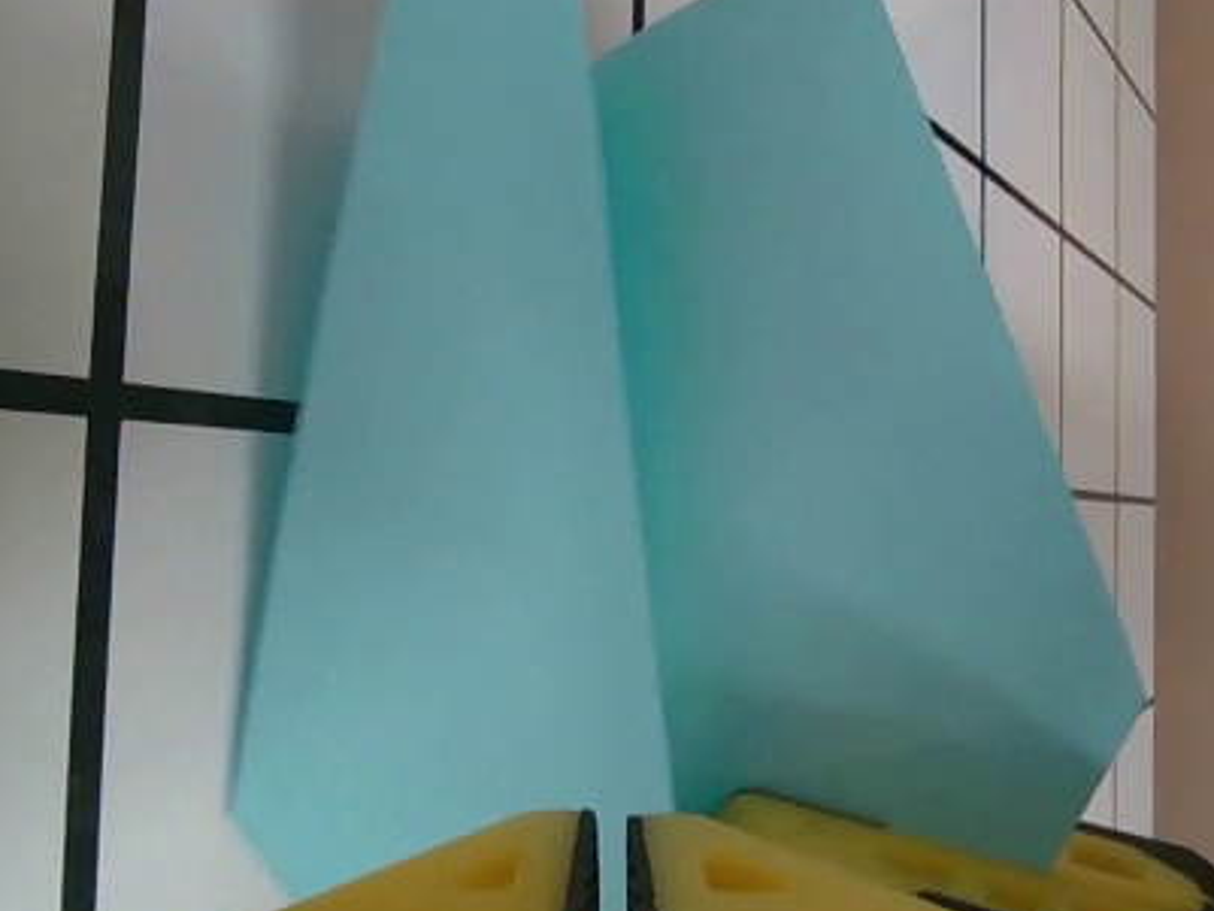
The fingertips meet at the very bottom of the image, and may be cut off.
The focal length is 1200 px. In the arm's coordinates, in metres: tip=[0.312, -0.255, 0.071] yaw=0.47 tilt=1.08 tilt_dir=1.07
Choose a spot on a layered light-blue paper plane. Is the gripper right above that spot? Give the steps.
Layered light-blue paper plane: at (679, 500)
Where the gripper would land: (128, 770)
Offset right in the picture ≈ 0.062 m
Offset up in the picture ≈ 0.029 m
Picture right, in the arm's axes = (cos(yaw), sin(yaw)) = (cos(0.47), sin(0.47)) = (0.892, 0.453)
Picture up, in the arm's axes = (-sin(yaw), cos(yaw)) = (-0.453, 0.892)
Move = offset right × picture right + offset up × picture up = 0.062 × (0.892, 0.453) + 0.029 × (-0.453, 0.892) = (0.042, 0.054) m
Target = tip + move = (0.312, -0.255) + (0.042, 0.054) = (0.354, -0.201) m
Distance to move = √(0.042² + 0.054²) = 0.068 m
Lined up (within 0.02 m)? 0.068 ≥ 0.02, so no
